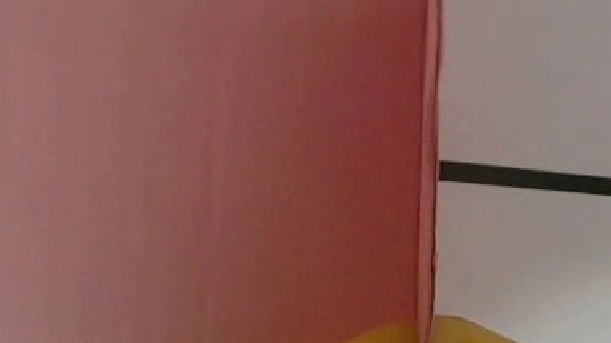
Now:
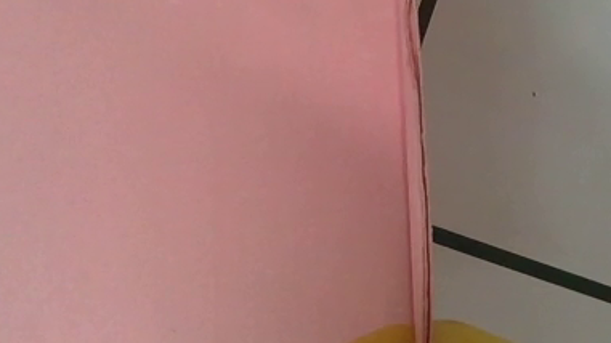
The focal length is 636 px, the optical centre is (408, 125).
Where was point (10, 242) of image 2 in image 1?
out of view
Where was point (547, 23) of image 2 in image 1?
out of view
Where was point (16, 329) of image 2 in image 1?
out of view
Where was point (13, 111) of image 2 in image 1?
out of view
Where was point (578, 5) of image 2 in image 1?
out of view
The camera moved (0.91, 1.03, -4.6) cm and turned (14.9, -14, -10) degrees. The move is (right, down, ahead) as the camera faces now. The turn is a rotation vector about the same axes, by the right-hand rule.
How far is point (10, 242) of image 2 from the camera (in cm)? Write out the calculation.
Match in image 1: out of view, so can't triangulate
Depth ≈ 12.7 cm
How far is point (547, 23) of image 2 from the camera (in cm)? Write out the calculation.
Match in image 1: out of view, so can't triangulate
Depth ≈ 17.3 cm
